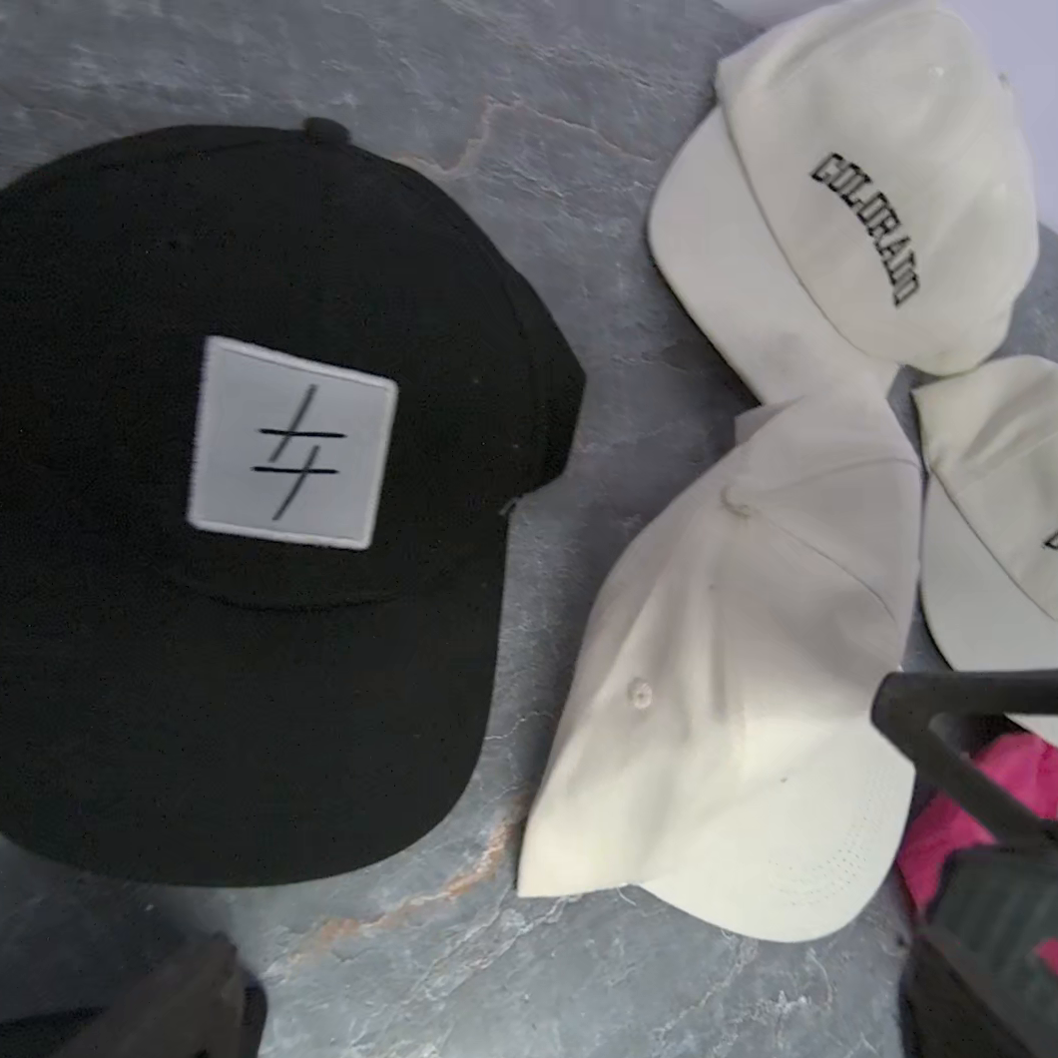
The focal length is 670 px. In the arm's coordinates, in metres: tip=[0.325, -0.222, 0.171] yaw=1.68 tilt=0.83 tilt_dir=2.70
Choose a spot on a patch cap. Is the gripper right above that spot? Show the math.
Patch cap: at (209, 622)
Where the gripper would land: (334, 847)
Error right in the image ≈ -0.041 m
Error up in the image ≈ 0.064 m
Image right, in the arm's axes = (cos(yaw), sin(yaw)) = (cos(1.68), sin(1.68)) = (-0.109, 0.994)
Image up, in the arm's axes = (-sin(yaw), cos(yaw)) = (-0.994, -0.109)
Move = error right × image right + error up × image up = -0.041 × (-0.109, 0.994) + 0.064 × (-0.994, -0.109) = (-0.059, -0.048) m
Target = tip + move = (0.325, -0.222) + (-0.059, -0.048) = (0.266, -0.270) m
Distance to move = √((-0.059)² + (-0.048)²) = 0.076 m
Lined up (within 0.02 m)? 0.076 ≥ 0.02, so no
